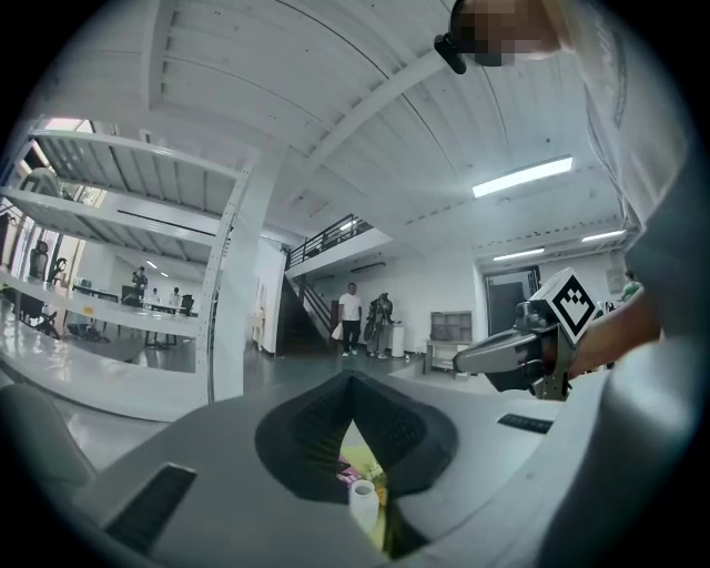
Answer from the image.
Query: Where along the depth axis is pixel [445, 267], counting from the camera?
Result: about 349.5cm
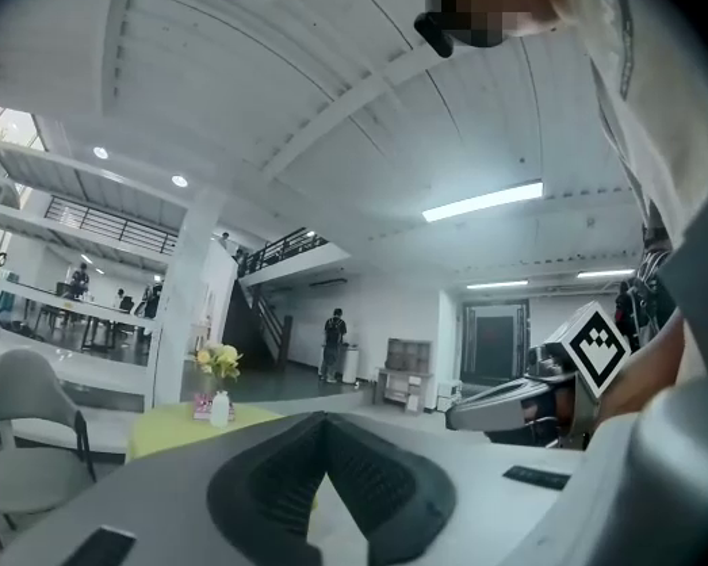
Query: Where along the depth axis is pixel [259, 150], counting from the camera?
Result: about 188.3cm
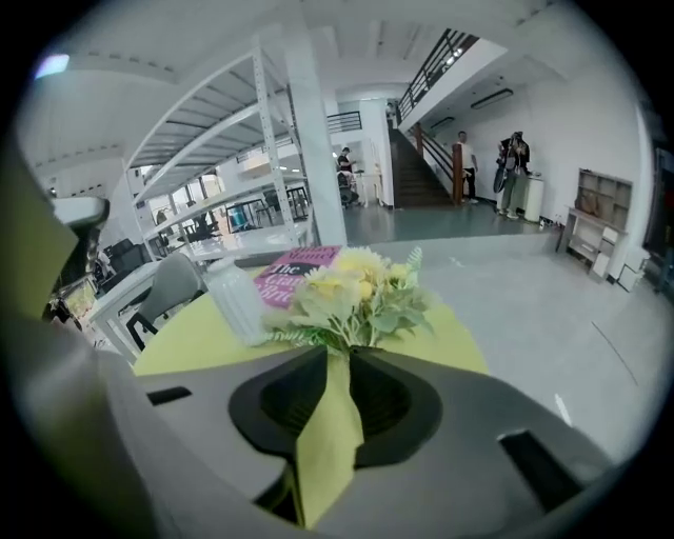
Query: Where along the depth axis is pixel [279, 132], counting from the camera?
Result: about 105.9cm
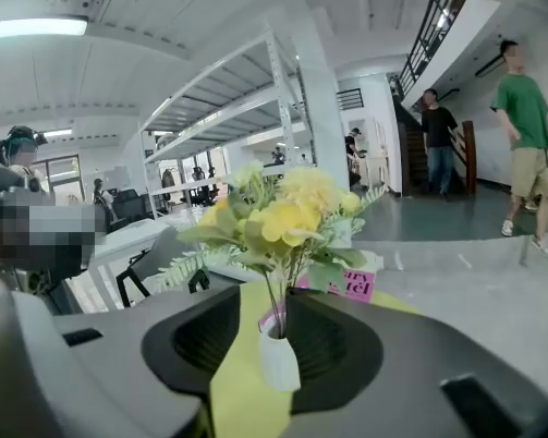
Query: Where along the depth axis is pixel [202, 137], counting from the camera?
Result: about 131.8cm
